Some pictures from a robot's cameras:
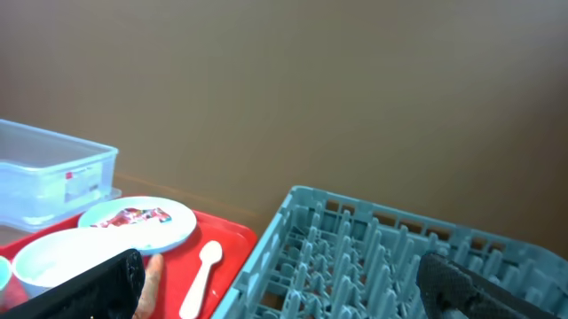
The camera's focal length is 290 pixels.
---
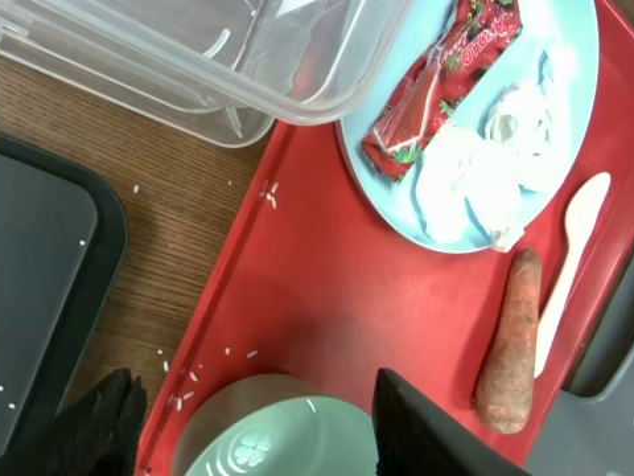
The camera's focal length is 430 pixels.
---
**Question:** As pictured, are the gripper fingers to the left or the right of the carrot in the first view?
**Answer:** Right.

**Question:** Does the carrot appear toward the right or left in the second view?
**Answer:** Right.

